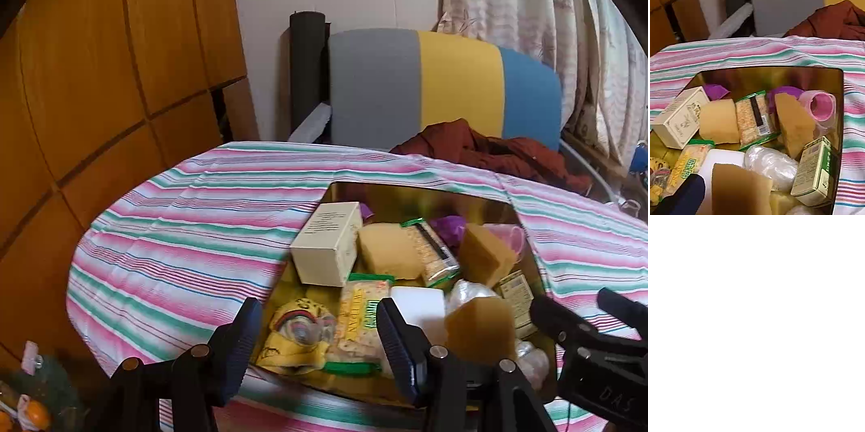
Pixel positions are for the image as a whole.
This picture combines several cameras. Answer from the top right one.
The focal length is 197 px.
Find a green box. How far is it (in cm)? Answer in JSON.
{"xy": [815, 172], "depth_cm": 17.4}
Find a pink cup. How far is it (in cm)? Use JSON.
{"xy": [820, 106], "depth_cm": 22.0}
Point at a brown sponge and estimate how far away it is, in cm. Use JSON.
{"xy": [741, 210], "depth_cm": 14.4}
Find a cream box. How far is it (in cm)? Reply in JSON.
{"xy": [682, 117], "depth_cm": 25.9}
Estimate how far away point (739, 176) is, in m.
0.153
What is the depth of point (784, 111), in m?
0.225
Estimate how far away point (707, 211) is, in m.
0.186
